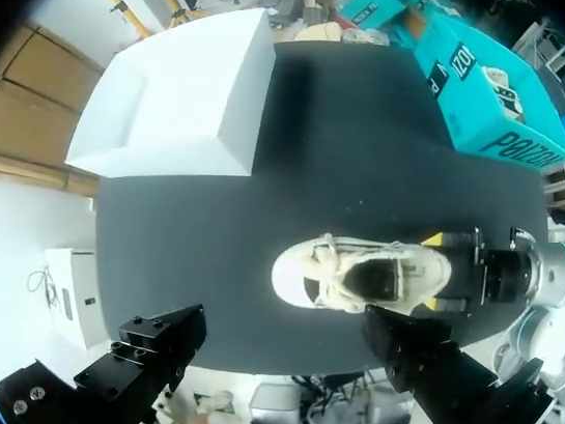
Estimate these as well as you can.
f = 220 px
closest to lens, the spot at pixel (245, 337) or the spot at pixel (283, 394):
The spot at pixel (245, 337)
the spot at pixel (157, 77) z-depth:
43 centimetres
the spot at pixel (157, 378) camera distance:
5 centimetres
